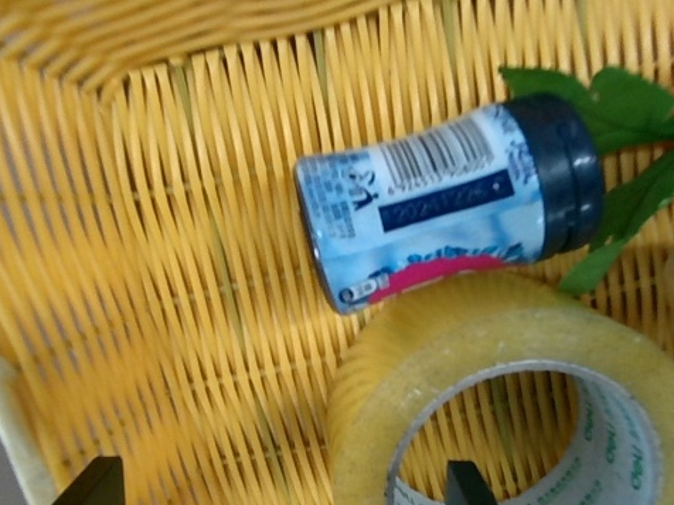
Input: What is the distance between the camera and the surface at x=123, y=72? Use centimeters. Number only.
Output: 17.4
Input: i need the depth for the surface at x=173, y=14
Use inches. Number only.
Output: 6.2
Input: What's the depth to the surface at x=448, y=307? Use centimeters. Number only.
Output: 15.9
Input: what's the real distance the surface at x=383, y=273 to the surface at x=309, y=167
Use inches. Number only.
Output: 1.4
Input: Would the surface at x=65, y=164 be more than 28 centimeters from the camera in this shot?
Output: No
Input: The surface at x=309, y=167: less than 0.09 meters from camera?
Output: No
